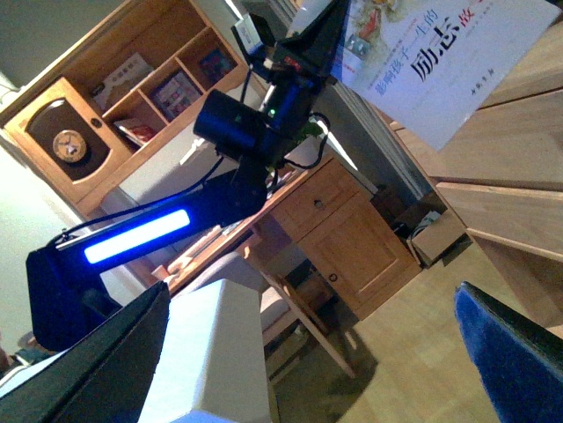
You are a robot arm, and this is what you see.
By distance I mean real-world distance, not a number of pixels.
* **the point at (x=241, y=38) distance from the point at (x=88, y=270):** 307 millimetres
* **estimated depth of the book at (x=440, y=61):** 305 millimetres
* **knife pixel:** knife not visible
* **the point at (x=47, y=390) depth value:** 61 millimetres
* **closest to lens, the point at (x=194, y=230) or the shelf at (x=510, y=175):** the point at (x=194, y=230)
